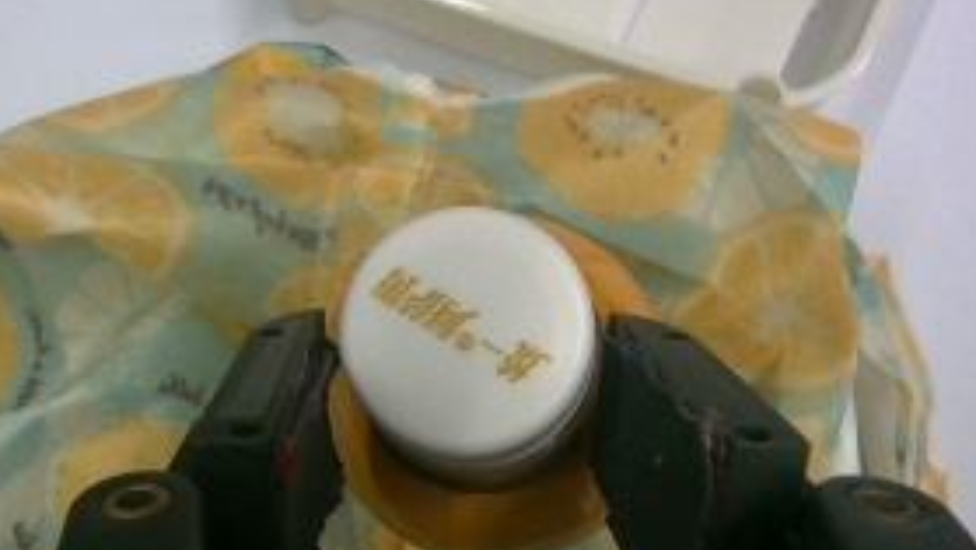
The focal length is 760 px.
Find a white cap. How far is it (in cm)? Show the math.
Pixel: (463, 324)
Opposite edges: (361, 399), (586, 286)
Apparent size = sqrt((586 - 361)**2 + (399 - 286)**2) = 252 px
True size ~ 2.6 cm
Distance = focal length * true size / apparent size = 760 * 2.6 / 252 = 7.8 cm
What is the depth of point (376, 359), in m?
0.078
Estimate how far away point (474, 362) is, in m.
0.077
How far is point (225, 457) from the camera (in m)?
0.076
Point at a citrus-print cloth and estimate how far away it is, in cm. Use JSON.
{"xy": [169, 215], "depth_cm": 17.8}
